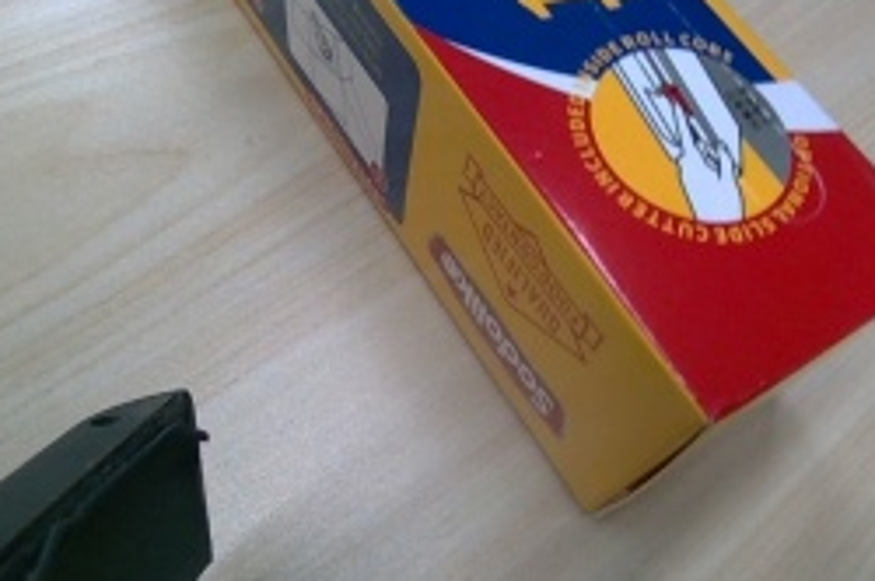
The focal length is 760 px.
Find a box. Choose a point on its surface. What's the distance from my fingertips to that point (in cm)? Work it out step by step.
Where the fingertips would meet: pixel (541, 421), depth ≈ 11.4 cm
Box: pixel (659, 236), depth ≈ 10.2 cm
Forward = object depth − fingertip depth = 10.2 − 11.4 = -1.2 cm
Right of the fingertips ≈ 1.5 cm
Down from the fingertips ≈ -2.6 cm
Distance = √(forward² + right² + down²) = √((-1.2)² + 1.5² + (-2.6)²) = 3.2 cm
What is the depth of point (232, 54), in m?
0.165
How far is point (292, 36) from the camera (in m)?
0.149
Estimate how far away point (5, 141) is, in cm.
14.7
